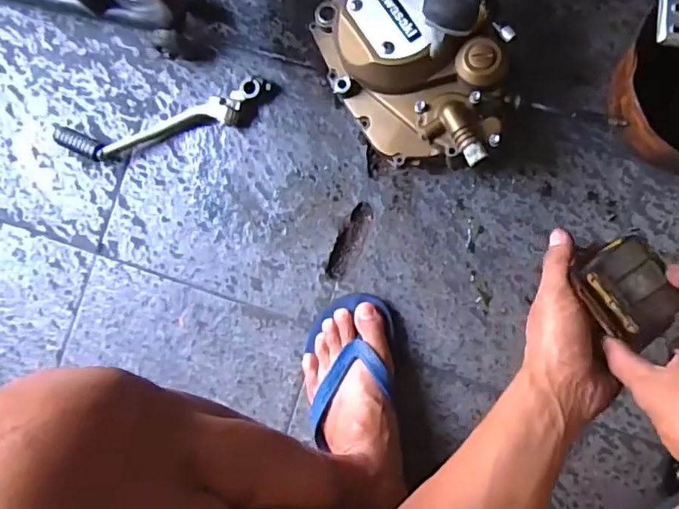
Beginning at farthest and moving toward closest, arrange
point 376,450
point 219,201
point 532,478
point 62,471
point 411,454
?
point 219,201
point 411,454
point 376,450
point 532,478
point 62,471

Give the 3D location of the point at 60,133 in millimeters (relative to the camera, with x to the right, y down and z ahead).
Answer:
(-345, -153, 703)

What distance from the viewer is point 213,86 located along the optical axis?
67.7cm

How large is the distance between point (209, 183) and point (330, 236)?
0.164 metres

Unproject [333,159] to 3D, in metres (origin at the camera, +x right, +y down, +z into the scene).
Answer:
(-0.005, -0.115, 0.643)

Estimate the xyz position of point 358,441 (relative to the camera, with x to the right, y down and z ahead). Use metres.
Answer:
(0.022, 0.187, 0.544)

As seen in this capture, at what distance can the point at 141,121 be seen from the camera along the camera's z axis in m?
0.691

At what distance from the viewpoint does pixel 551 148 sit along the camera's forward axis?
592mm

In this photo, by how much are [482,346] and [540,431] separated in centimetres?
24.9

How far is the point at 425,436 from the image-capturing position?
1.991 ft

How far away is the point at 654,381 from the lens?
34.8cm

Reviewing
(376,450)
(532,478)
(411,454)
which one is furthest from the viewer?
(411,454)

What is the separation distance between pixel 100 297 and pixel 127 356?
8.1 cm

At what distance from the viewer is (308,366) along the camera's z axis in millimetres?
611

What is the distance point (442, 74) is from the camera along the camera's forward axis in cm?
55.3

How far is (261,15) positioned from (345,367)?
1.439 feet

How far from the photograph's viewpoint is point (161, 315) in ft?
2.223

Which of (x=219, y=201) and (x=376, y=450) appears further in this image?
(x=219, y=201)

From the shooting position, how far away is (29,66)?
2.362 ft

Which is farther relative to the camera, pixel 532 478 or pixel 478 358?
pixel 478 358

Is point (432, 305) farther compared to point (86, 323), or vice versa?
point (86, 323)

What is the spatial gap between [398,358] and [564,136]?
1.055 feet

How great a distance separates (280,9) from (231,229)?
277 mm
